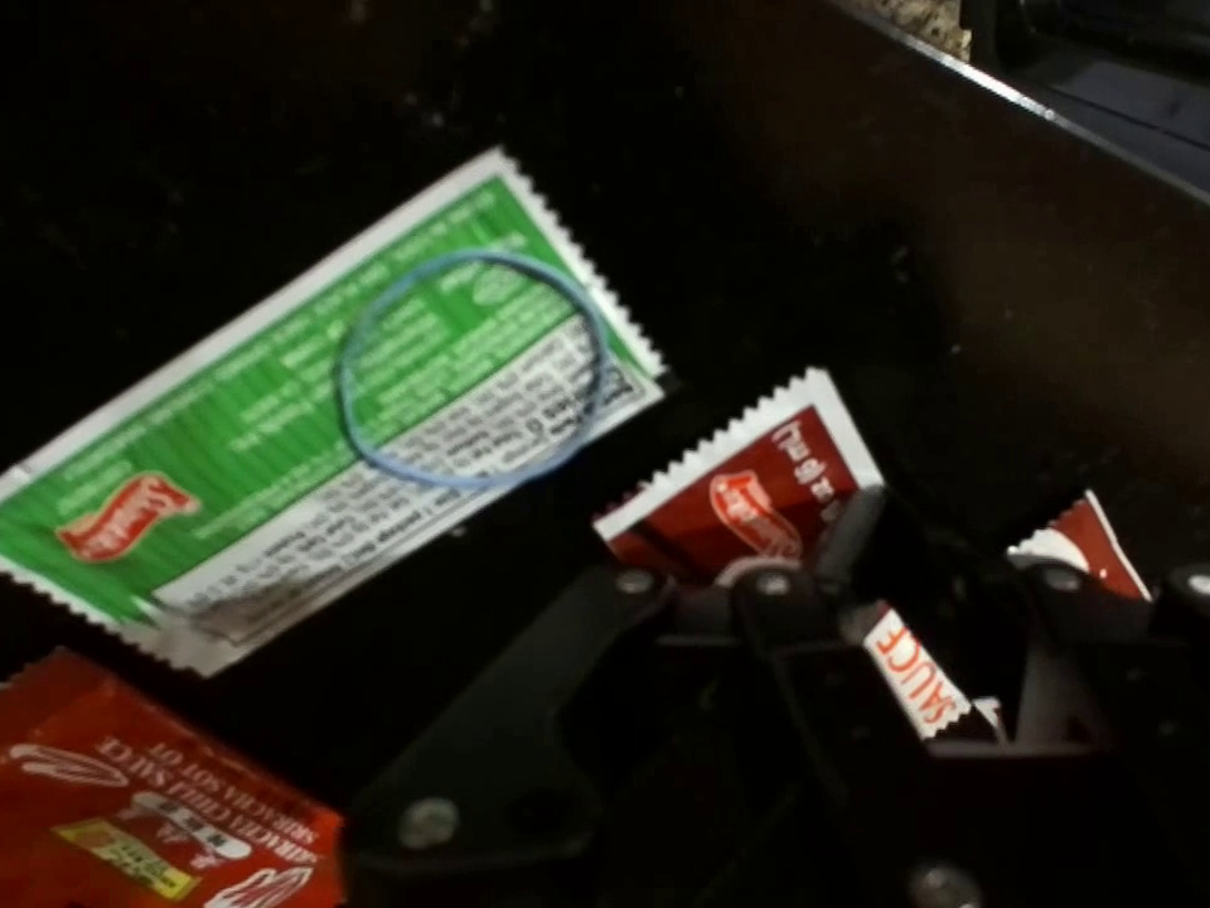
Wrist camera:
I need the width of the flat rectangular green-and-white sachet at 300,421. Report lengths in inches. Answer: Approx. 1.7 in.
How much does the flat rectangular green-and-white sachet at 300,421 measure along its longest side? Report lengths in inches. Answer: Approx. 3.7 in.
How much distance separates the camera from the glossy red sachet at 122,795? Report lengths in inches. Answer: Approx. 6.1 in.
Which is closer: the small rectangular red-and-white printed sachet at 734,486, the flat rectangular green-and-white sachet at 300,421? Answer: The flat rectangular green-and-white sachet.
